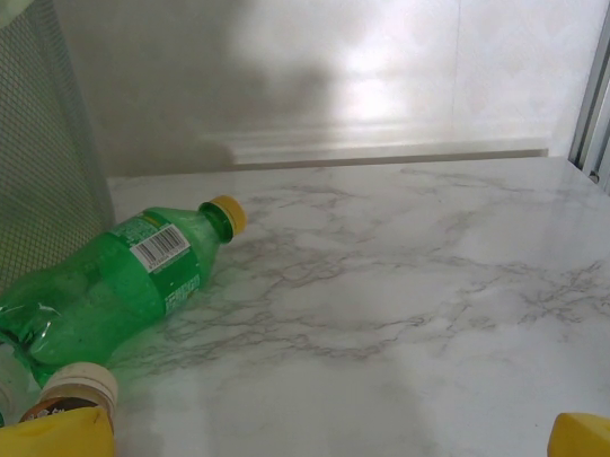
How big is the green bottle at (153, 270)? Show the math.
Physical span ≈ 15.4 cm
Endpoints: (13, 347), (244, 222)
Span in the image = √((244 − 13)² + (347 − 222)²) = 263 px
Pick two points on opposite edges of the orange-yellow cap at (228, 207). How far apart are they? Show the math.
Physical span ≈ 2.8 cm
Endpoints: (220, 196), (244, 229)
Span in the image = √((244 − 220)² + (229 − 196)²) = 41 px
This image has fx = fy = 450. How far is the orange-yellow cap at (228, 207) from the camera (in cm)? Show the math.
Depth = focal length × physical span ÷ span in the image = 450 × 2.8 ÷ 41 = 30.7 cm
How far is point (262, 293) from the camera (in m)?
0.297
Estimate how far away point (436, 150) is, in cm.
48.7
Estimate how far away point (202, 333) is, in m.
0.268
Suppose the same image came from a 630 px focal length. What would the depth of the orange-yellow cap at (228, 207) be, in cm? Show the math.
Depth = focal length × physical span ÷ span in the image = 630 × 2.8 ÷ 41 = 43.0 cm
